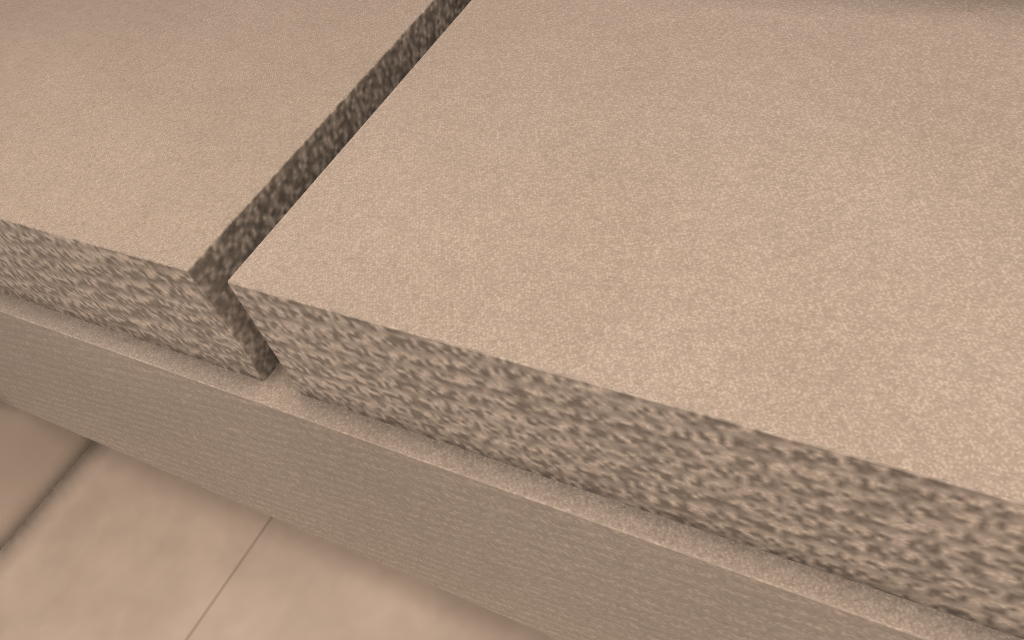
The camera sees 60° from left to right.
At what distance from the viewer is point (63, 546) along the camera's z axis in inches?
51.29

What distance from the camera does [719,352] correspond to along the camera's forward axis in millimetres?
510

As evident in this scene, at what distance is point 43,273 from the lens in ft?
2.696

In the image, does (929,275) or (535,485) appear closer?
(929,275)

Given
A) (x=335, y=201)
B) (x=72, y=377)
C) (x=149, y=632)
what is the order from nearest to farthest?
(x=335, y=201) → (x=72, y=377) → (x=149, y=632)

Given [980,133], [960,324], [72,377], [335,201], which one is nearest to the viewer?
[960,324]

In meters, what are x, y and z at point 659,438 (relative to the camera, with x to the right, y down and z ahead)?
(0.088, 0.070, 0.527)

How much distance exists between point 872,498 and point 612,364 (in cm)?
15.7

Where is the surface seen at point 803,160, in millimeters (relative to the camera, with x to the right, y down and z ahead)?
(197, -108, 599)

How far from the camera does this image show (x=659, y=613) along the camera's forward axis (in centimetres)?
68.7

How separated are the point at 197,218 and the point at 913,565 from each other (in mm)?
563

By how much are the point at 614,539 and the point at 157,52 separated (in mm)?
673

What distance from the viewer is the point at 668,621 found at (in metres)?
0.692

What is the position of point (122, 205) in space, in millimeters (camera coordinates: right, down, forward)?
(-324, -95, 738)

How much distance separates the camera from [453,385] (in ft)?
1.972

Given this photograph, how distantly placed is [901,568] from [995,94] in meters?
0.327

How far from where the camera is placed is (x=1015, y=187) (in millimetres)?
544

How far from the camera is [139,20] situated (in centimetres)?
96.5

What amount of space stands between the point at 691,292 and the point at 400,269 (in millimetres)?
201

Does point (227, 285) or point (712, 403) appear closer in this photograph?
point (712, 403)

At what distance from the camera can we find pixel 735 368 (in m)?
0.500

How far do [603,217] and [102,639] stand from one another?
38.58 inches

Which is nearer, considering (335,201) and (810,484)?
(810,484)
